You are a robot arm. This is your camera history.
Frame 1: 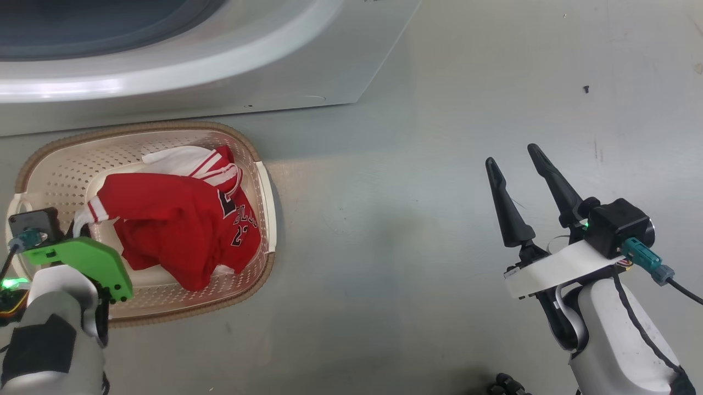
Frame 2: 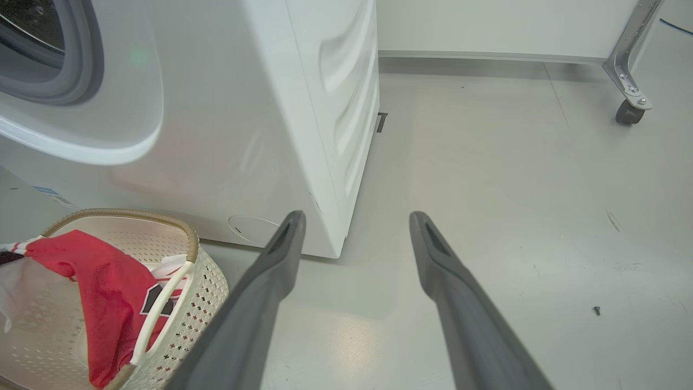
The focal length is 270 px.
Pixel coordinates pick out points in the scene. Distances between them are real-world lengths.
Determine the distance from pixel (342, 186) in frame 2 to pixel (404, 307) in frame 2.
22.6 cm
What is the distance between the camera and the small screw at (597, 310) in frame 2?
39.6 cm
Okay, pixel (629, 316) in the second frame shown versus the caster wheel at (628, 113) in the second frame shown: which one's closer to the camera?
pixel (629, 316) in the second frame shown
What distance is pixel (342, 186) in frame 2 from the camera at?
43.6 cm
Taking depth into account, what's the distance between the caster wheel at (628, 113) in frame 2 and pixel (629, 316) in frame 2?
51.2 cm
